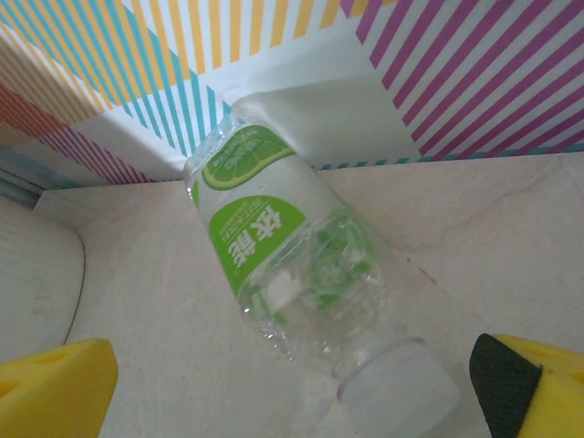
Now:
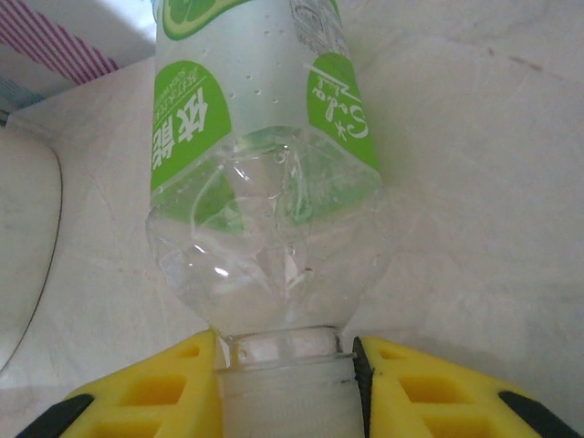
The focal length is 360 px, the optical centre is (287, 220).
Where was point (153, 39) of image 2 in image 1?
[179, 168]
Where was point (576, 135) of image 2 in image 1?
[450, 336]
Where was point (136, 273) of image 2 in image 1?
[141, 370]
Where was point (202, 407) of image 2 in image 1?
on the gripper
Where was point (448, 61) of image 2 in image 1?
[383, 258]
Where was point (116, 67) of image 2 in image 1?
[145, 178]
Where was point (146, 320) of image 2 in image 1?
[144, 415]
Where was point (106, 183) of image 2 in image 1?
[124, 282]
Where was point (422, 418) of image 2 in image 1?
on the gripper
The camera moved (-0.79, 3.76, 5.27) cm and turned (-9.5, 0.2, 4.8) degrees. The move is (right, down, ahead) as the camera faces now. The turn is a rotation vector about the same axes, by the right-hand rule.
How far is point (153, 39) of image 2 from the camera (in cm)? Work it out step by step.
Same point in image 1: (179, 168)
Lens distortion: small
With the camera's turn undone = (179, 168) rotated by (9.5, -0.2, -4.8) degrees = (167, 115)
Shift in y = 115 - 39 = 76 px
Pixels from centre = 115 - 220 = -105 px
Depth = (focal length * move down - pixels from centre * move ahead) / shift = (360 * 3.76 - (-105) * 5.27) / 76 = (1353.6 - (-553.35)) / 76 = 1906.95 / 76 = 25.1 cm
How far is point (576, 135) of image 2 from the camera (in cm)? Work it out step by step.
Same point in image 1: (450, 336)
Lens distortion: small
With the camera's turn undone = (450, 336) rotated by (9.5, -0.2, -4.8) degrees = (449, 260)
Shift in x = 449 - 576 = -127 px
Pixels from centre = 449 - 287 = 162 px
Depth = (focal length * move right - pixels from centre * move ahead) / shift = (360 * (-0.79) - 162 * 5.27) / (-127) = (-284.4 - 853.74) / (-127) = -1138.14 / (-127) = 9.0 cm
